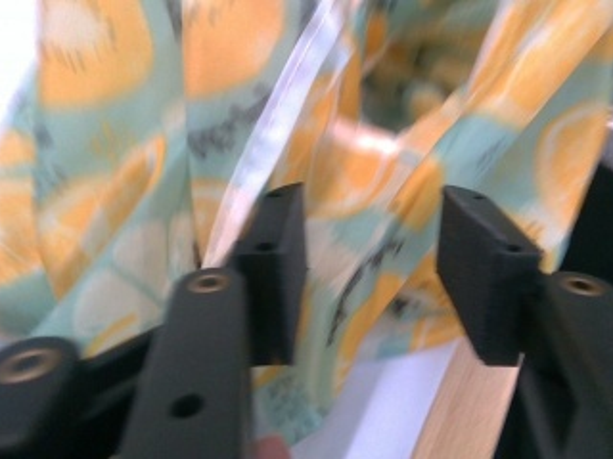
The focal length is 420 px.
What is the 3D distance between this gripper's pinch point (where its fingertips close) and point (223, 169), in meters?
0.037

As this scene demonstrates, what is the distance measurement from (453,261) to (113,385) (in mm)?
73

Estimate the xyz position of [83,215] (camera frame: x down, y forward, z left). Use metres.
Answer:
(-0.004, 0.132, 0.067)

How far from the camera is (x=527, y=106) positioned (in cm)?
12.4

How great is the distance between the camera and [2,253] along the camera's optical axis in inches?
5.23

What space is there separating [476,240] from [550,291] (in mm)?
20

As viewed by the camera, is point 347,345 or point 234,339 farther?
point 347,345

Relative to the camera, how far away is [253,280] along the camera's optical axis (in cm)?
8.2

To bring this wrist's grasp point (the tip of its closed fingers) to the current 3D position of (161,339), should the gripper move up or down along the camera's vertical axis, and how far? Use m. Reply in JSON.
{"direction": "down", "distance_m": 0.021}

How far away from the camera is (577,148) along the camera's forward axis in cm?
13.9

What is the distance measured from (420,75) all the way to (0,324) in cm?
18.1

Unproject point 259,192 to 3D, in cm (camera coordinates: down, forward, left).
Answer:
(-0.9, 10.3, 1.1)

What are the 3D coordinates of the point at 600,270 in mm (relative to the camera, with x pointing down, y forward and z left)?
(29, 275, -208)

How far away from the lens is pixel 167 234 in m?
0.131

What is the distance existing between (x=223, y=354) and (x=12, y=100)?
0.192 meters

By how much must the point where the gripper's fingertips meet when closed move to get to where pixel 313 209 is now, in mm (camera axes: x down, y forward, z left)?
(-1, 18, 13)

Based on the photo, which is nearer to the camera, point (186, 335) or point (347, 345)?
point (186, 335)

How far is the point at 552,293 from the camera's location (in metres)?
0.066

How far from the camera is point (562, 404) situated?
0.190 feet

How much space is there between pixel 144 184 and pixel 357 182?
0.066 m

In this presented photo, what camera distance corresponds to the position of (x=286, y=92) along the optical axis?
114 mm

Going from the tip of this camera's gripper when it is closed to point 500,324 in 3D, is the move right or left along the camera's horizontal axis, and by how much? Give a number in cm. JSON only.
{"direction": "right", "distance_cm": 2.3}

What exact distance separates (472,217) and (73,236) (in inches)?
4.48

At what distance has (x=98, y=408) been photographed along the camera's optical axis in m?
0.062

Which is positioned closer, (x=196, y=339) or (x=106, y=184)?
(x=196, y=339)
